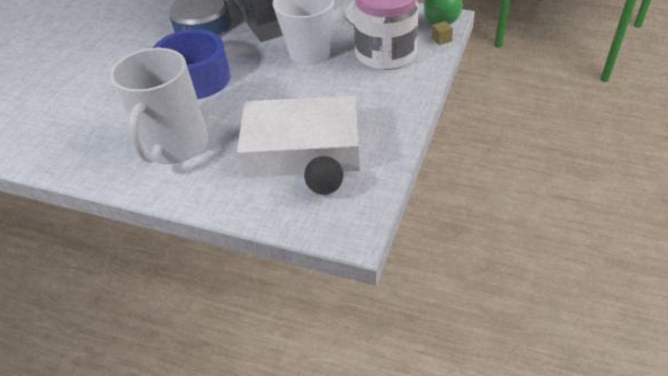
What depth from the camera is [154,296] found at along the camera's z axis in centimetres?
138.8

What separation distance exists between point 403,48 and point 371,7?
0.074 m

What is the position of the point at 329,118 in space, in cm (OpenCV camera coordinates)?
(-0.5, -8.0, 66.8)

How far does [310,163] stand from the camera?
0.622 m

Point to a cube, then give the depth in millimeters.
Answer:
[442,33], 813 millimeters

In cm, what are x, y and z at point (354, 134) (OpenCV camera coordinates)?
(2.3, -6.0, 64.7)

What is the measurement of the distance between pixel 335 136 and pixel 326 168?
5.1cm

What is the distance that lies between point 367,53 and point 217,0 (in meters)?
0.256

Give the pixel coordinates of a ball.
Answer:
(323,175)

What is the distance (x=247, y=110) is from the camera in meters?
0.688

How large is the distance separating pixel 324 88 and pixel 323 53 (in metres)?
0.062

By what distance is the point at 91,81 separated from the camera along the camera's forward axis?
0.817 meters

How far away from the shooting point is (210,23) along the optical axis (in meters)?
0.849

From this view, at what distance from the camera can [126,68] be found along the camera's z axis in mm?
666

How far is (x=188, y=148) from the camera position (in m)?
0.686

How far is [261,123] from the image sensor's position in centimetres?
67.1
